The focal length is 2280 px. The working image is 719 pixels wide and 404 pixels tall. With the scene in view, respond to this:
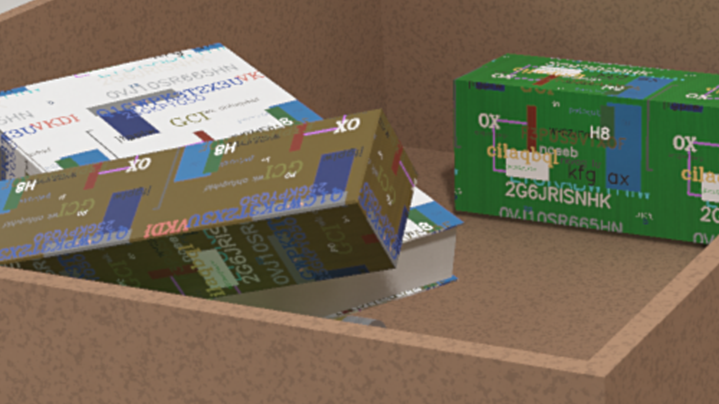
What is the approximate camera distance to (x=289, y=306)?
84.1 cm

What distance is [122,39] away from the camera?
1.089 m

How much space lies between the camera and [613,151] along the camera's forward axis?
1164mm

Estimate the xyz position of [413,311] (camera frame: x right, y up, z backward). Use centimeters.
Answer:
(2.6, -5.3, -110.2)

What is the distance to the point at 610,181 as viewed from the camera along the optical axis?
1.169 m

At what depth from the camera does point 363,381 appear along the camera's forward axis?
25.96 inches

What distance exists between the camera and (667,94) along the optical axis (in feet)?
3.798

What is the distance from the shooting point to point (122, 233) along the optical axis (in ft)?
2.620

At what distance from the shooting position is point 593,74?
1203mm
